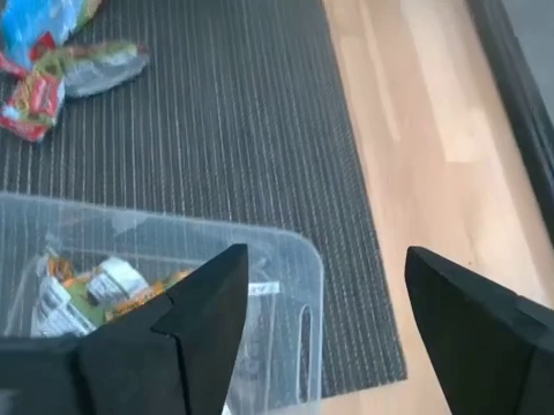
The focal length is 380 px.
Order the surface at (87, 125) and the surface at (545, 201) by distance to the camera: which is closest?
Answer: That would be the surface at (87, 125).
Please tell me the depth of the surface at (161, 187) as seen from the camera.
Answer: Roughly 30.1 cm from the viewpoint.
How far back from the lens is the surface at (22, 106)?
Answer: Its depth is about 27.7 cm.
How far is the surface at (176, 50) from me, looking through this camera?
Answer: It's roughly 34.4 cm from the lens.
